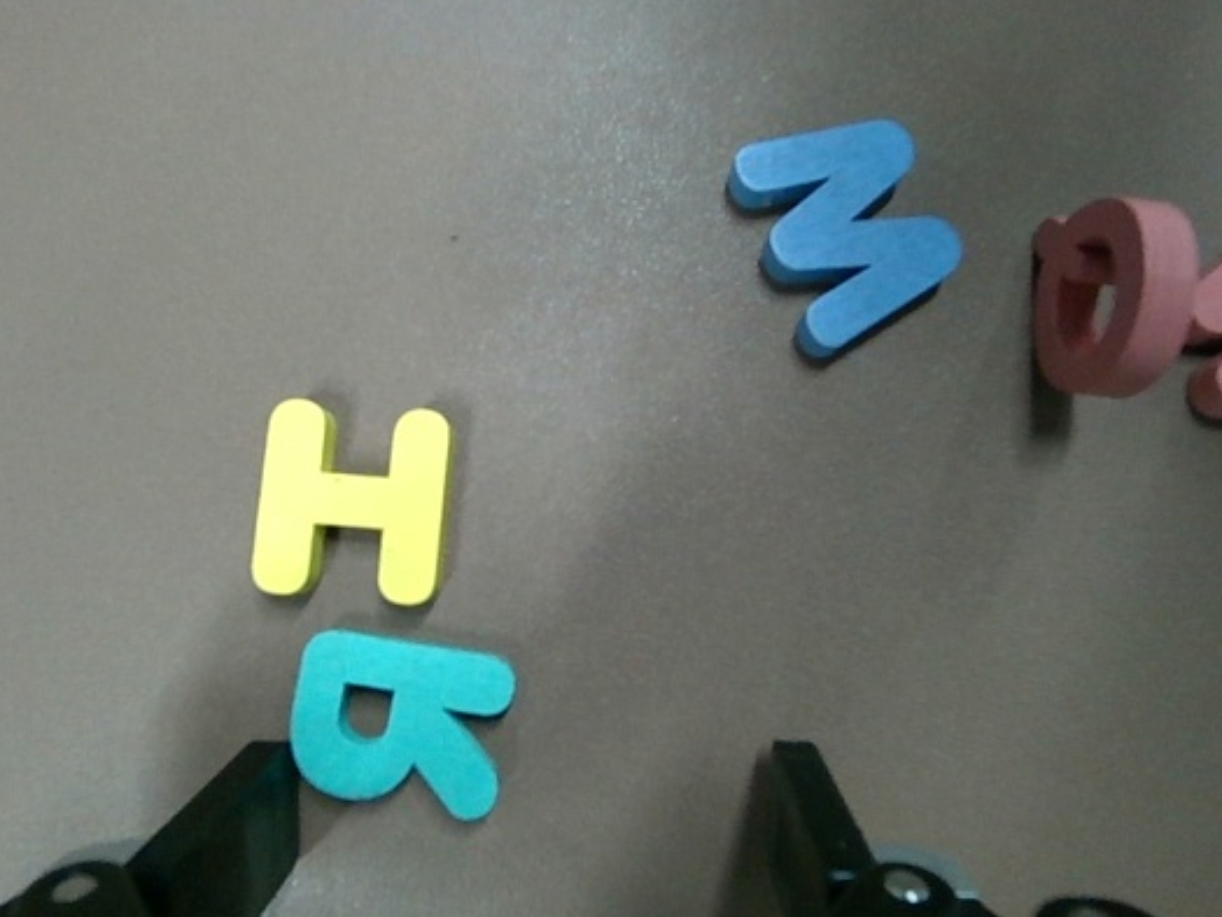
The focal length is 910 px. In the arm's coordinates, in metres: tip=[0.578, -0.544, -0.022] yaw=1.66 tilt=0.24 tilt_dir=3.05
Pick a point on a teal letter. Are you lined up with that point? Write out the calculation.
Teal letter: at (395, 719)
Spot straight below the gripper: (533, 793)
Offset right in the picture ≈ -0.022 m
Offset up in the picture ≈ 0.016 m
Picture right, in the arm's axes = (cos(yaw), sin(yaw)) = (cos(1.66), sin(1.66)) = (-0.089, 0.996)
Picture up, in the arm's axes = (-sin(yaw), cos(yaw)) = (-0.996, -0.089)
Move = offset right × picture right + offset up × picture up = -0.022 × (-0.089, 0.996) + 0.016 × (-0.996, -0.089) = (-0.014, -0.023) m
Goal = tip + move = (0.578, -0.544) + (-0.014, -0.023) = (0.564, -0.567) m
Length of the move = √((-0.014)² + (-0.023)²) = 0.027 m
Lined up (within 0.02 m)? 0.027 ≥ 0.02, so no
